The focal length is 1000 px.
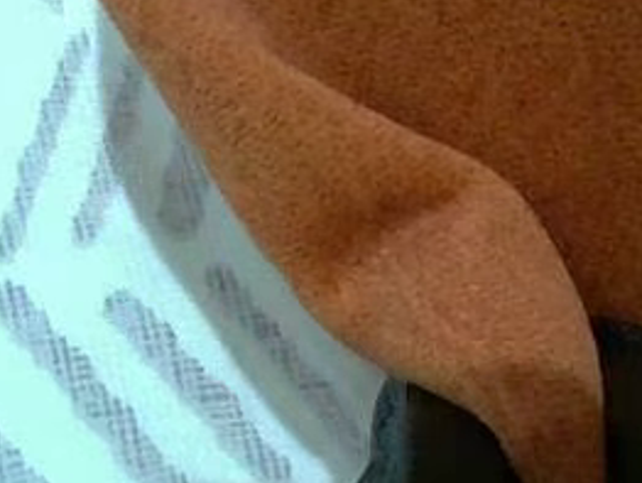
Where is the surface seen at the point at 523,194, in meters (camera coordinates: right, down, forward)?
(0.019, -0.004, 0.093)

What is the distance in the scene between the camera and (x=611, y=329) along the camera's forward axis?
0.08m

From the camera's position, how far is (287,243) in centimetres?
9.2

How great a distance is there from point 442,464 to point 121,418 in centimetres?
5.5

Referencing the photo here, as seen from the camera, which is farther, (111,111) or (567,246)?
(111,111)

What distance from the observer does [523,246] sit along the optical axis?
0.08 m

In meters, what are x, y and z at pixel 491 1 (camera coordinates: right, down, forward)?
(0.016, -0.022, 0.091)

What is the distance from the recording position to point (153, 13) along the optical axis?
99mm

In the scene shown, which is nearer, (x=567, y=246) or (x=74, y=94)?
(x=567, y=246)

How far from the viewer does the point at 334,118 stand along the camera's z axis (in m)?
0.09

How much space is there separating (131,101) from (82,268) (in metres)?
0.02

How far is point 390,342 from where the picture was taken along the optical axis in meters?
0.08

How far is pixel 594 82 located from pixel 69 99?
0.193 ft

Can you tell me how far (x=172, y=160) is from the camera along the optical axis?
11.3 centimetres

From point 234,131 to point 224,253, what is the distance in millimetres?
21

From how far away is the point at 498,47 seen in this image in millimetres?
92

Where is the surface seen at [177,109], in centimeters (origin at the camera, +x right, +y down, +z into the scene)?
(-1.4, -1.3, 10.0)

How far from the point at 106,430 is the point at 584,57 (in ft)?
0.21

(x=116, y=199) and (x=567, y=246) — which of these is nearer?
(x=567, y=246)

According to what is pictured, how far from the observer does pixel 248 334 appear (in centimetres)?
11.0
